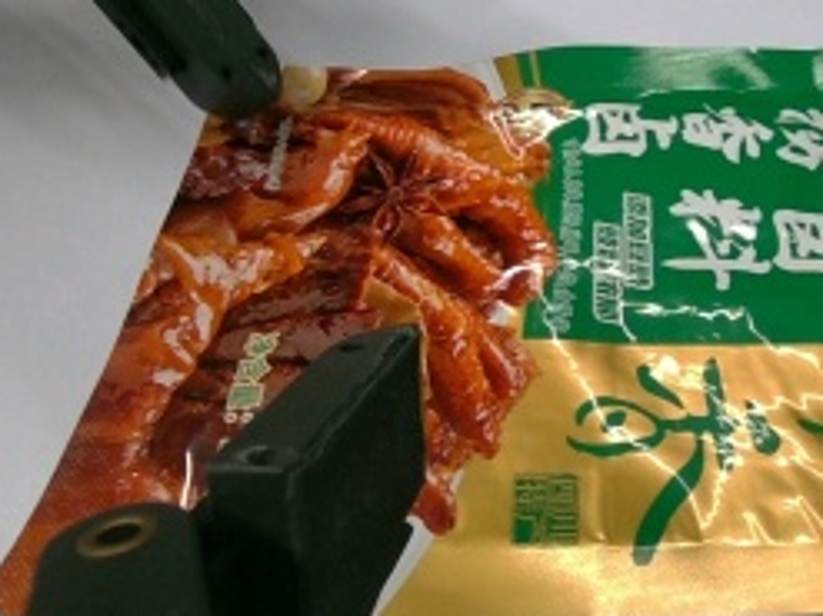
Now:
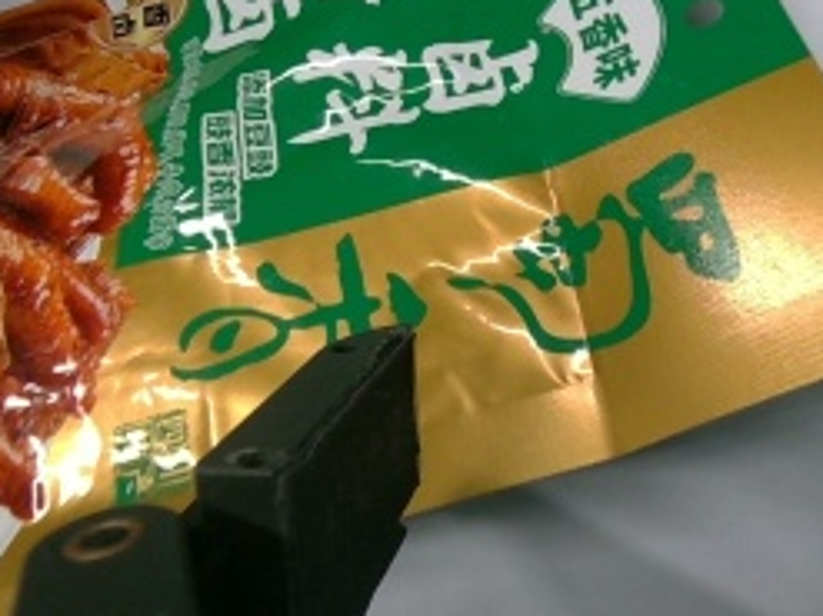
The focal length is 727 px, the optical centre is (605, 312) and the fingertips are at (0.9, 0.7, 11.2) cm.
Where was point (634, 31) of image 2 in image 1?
out of view
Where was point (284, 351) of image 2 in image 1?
[660, 448]
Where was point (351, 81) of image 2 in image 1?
[715, 224]
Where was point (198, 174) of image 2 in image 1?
[589, 272]
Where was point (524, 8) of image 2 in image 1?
out of view
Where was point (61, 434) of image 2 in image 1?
[470, 469]
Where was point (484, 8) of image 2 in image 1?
[822, 186]
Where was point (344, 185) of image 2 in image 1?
[709, 314]
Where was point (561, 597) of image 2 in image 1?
out of view
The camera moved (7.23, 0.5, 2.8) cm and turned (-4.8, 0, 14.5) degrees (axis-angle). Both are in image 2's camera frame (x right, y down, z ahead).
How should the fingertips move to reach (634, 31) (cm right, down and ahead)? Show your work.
Match in image 1: out of view, so can't triangulate
Estimated depth ≈ 14.6 cm
Right of the camera = (x - centre x) × depth / focal length = (634 - 605) × 14.6 / 727 = 0.6 cm
Down from the camera = (y - centre y) × depth / focal length = (31 - 312) × 14.6 / 727 = -5.6 cm
From the fingertips = (right, down, depth) - fingertips = (0.6, -5.6, 14.6) - (0.9, 0.7, 11.2) = (-0.3, -6.3, 3.4) cm
Between the fingers? no
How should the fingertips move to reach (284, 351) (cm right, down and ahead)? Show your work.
Match in image 1: (660, 448)
Lens distortion: small
Without the rotation = (660, 448) rotated by (4.8, 0, -14.5) degrees = (684, 369)
Disparity in x = 684 - 284 = 400 px
Pixels from centre = 684 - 605 = 79 px
Depth = (focal length × move right - pixels from centre × move ahead) / disparity = (727 × 7.23 - 79 × 2.8) / 400 = (5256.21 - 221.2) / 400 = 5035.01 / 400 = 12.6 cm
Right of the camera = (x - centre x) × depth / focal length = (284 - 605) × 12.6 / 727 = -5.6 cm
Down from the camera = (y - centre y) × depth / focal length = (351 - 312) × 12.6 / 727 = 0.7 cm
From the fingertips = (right, down, depth) - fingertips = (-5.6, 0.7, 12.6) - (0.9, 0.7, 11.2) = (-6.5, 0.0, 1.4) cm
Between the fingers? no
